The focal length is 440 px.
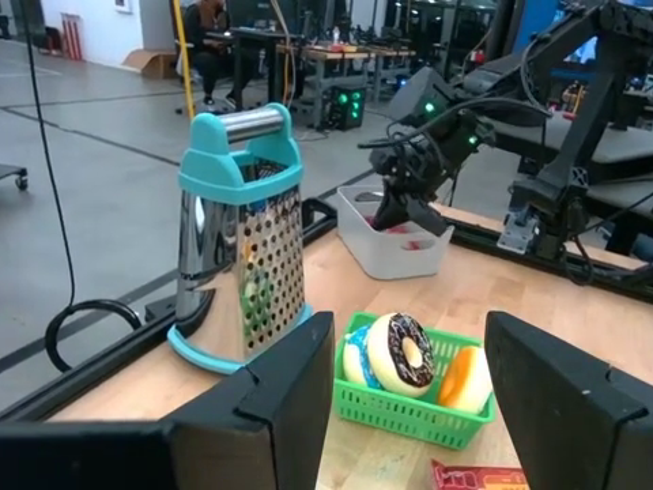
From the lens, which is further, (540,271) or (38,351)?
(38,351)

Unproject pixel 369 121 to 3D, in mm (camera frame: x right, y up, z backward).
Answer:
(535, 1504, -5375)

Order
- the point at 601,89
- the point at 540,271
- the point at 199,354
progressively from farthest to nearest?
the point at 540,271, the point at 601,89, the point at 199,354

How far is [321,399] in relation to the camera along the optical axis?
0.288ft

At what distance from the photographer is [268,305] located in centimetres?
45.2

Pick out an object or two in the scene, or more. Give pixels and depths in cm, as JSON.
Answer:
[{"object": "doughnut", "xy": [408, 350], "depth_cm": 41.6}]

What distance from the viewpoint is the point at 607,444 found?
5.7 cm

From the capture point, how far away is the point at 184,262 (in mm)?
437

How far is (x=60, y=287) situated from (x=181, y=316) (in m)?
1.809

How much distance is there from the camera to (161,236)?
2446 mm

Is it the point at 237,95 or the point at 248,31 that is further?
the point at 237,95

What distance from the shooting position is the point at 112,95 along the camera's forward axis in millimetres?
5277

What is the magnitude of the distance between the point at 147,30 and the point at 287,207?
21.893ft

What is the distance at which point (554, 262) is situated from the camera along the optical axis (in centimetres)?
72.5

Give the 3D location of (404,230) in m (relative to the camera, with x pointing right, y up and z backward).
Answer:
(0.120, 0.022, -0.666)

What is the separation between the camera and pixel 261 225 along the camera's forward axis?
41.6cm

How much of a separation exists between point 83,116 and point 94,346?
3554mm

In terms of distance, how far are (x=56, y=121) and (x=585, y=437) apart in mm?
4950
